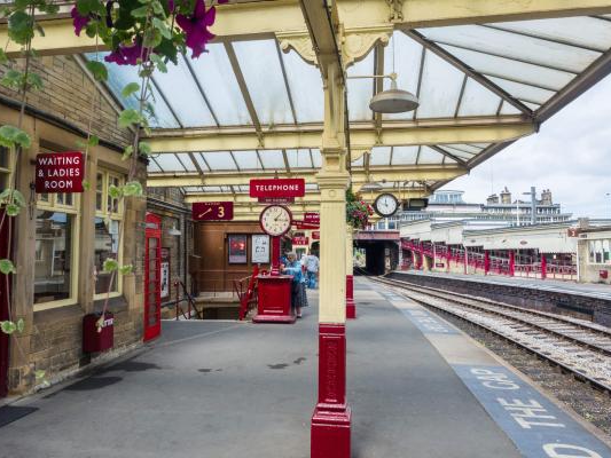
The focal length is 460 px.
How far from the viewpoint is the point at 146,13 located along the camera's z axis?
117 cm

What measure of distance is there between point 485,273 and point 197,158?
32080mm

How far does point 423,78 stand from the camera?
839 cm

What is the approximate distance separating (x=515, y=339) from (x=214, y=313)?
11.4 metres

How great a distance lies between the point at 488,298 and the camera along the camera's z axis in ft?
80.9

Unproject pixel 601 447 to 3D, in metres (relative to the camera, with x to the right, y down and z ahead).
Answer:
(2.71, 2.00, 4.28)

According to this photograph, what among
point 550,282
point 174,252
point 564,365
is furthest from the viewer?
point 550,282

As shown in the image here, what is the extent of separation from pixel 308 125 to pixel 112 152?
398 cm

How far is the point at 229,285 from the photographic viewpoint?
19365 mm

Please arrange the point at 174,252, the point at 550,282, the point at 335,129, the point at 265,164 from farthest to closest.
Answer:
the point at 550,282 → the point at 174,252 → the point at 265,164 → the point at 335,129

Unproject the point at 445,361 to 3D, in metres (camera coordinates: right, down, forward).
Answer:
(2.26, 2.14, 7.51)

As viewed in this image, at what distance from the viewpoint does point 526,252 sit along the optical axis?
39.4m

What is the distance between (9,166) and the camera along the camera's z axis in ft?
18.1

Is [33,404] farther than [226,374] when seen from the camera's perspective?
No

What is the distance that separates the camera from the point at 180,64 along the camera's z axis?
27.0ft

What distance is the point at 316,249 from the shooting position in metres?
50.3

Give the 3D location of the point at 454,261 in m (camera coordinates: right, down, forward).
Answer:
(14.68, 3.22, 45.82)

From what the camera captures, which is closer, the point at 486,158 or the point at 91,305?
the point at 91,305

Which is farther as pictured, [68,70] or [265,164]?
[265,164]

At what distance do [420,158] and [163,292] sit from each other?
888cm

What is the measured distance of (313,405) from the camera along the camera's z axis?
521 cm

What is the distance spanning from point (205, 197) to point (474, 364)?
12892 millimetres

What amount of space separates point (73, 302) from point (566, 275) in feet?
103
